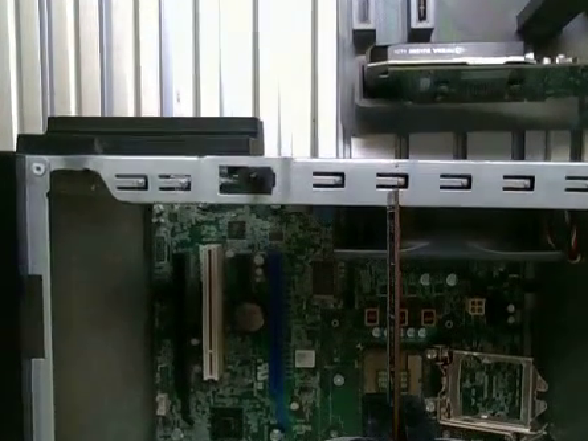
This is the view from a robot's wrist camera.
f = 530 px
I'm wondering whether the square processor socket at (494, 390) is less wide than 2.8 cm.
no

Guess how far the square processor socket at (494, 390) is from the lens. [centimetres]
34.8 cm

